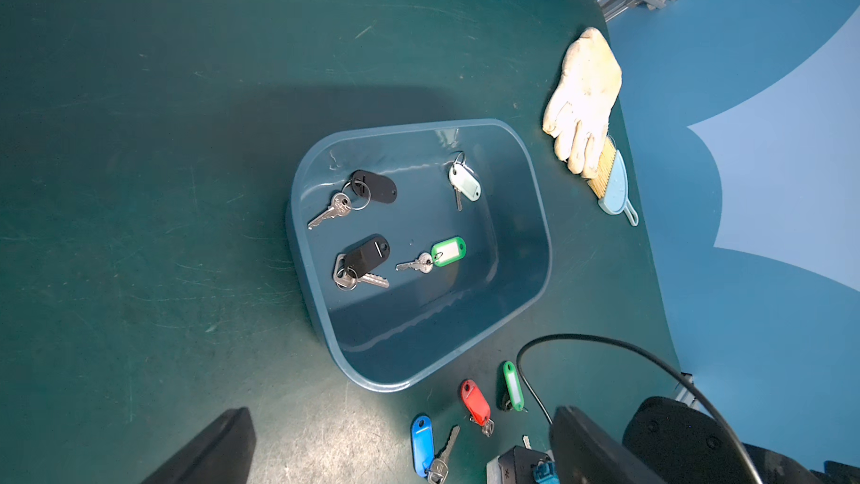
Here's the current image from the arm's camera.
Sideways move to line up with the black-tagged key seen at (381, 185), please. Say it as you would aloud.
two centimetres left
Please check if the fingers are aligned to the green-tagged key seen at (450, 250) within 4 centimetres. Answer yes or no.
no
Project the fingertip-to-black-tagged key seen at (381, 185) vector onto the approach axis: how long is it? Say it as you would aloud.
twenty-one centimetres
